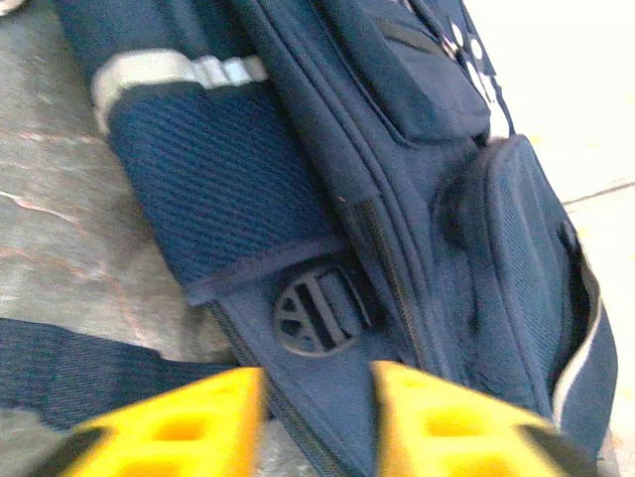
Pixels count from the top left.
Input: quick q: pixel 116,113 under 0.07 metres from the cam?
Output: no
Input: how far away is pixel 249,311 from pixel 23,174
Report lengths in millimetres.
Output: That's roughly 94 millimetres.
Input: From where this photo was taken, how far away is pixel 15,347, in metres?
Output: I'd estimate 0.118 metres.
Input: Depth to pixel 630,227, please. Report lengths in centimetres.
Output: Approximately 68.3 centimetres.
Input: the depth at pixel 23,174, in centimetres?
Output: About 13.4 centimetres.
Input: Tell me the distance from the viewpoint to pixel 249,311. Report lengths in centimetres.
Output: Approximately 12.0 centimetres.
